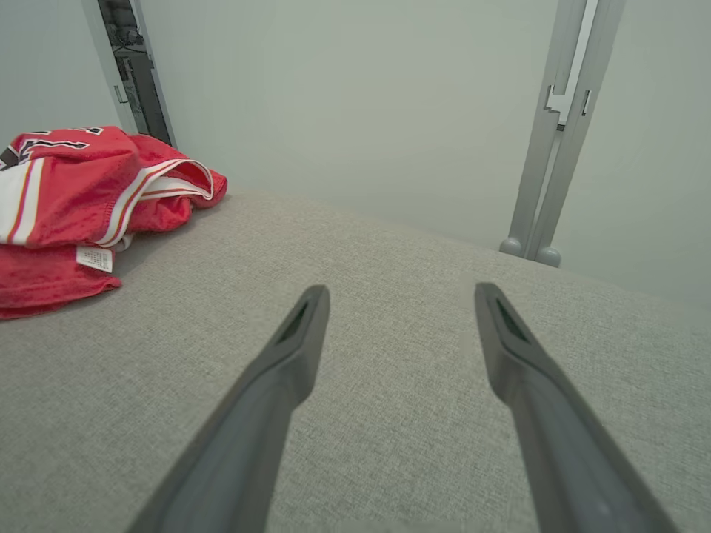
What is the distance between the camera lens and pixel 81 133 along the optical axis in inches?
14.92

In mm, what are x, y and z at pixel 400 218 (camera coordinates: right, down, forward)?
(97, -104, 784)

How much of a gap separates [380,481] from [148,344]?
19.4 cm

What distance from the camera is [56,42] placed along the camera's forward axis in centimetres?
68.9

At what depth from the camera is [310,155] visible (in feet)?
2.777

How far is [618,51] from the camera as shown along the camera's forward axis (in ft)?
1.492

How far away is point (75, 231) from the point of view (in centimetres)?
31.6

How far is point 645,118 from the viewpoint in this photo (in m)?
0.469

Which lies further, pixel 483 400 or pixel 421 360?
pixel 421 360

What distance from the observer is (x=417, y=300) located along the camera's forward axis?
30.4 cm

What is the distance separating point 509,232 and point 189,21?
2.829 ft

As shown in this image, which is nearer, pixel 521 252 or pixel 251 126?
pixel 521 252

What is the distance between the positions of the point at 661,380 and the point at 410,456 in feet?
0.595

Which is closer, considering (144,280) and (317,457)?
(317,457)

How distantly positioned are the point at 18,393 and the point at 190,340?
11.0 centimetres

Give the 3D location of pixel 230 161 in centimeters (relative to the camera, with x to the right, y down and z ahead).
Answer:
(-33.4, -28.1, 101.2)

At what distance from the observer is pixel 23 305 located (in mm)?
306
